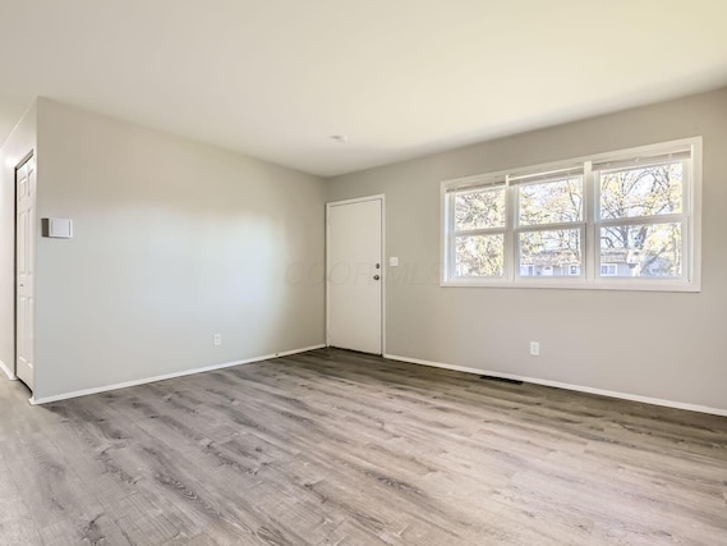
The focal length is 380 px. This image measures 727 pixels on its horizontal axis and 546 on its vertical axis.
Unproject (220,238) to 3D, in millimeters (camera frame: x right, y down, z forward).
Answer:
(-1562, -377, 4174)

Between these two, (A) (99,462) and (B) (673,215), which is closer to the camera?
(A) (99,462)

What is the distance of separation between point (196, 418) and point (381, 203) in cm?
316

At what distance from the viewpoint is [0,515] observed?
165 centimetres

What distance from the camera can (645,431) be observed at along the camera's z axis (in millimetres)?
2532

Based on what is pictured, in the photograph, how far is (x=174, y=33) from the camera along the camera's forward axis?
2164 mm

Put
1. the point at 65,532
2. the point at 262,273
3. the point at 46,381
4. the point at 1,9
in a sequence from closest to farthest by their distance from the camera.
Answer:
the point at 65,532, the point at 1,9, the point at 46,381, the point at 262,273

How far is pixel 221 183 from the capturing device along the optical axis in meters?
4.18

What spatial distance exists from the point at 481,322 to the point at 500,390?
0.76 m

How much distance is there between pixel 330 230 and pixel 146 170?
7.91 ft

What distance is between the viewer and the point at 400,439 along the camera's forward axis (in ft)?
7.98

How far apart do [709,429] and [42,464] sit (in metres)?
4.09

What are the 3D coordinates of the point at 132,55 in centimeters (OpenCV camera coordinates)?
(-144, -135, 237)

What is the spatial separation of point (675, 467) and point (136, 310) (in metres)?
4.11

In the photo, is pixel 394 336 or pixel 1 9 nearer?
pixel 1 9

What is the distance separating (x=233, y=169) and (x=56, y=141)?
5.19 feet

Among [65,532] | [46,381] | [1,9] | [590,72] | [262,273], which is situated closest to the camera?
[65,532]

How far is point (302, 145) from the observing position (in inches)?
160

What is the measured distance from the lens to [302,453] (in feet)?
7.33

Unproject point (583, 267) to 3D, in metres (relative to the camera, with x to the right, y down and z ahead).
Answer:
(1.95, -0.05, 3.38)

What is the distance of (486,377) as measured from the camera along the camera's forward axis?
380cm

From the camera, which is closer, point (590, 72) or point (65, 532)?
point (65, 532)

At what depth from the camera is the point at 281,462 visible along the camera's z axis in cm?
213
